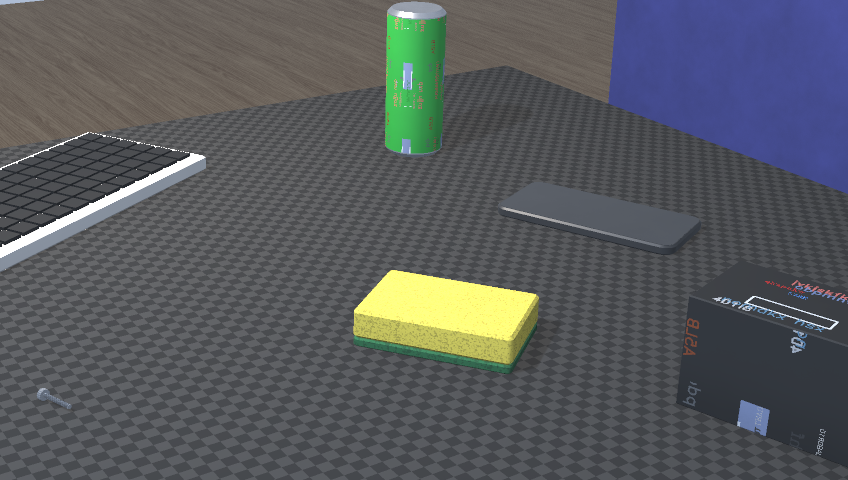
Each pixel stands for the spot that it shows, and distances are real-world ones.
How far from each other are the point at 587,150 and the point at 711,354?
1.573 ft

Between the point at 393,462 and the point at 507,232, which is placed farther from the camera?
the point at 507,232

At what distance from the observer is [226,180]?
1086mm

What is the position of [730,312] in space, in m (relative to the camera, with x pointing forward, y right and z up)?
(0.715, 0.174, -0.041)

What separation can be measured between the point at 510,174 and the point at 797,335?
45.9cm

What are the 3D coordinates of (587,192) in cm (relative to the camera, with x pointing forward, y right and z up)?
(106.0, 13.8, 4.0)

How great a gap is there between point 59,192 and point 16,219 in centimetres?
5.8

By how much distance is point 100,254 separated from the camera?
93.5 centimetres

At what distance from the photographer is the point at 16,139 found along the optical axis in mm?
3517

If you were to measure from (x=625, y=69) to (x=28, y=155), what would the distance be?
2.463ft

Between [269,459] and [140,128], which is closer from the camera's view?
[269,459]

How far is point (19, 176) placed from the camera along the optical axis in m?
1.033

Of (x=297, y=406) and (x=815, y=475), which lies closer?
(x=815, y=475)

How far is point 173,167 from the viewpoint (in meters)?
1.071

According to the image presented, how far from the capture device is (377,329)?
803 mm

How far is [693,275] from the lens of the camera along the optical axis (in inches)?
36.61

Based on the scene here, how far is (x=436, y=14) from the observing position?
1.107 metres
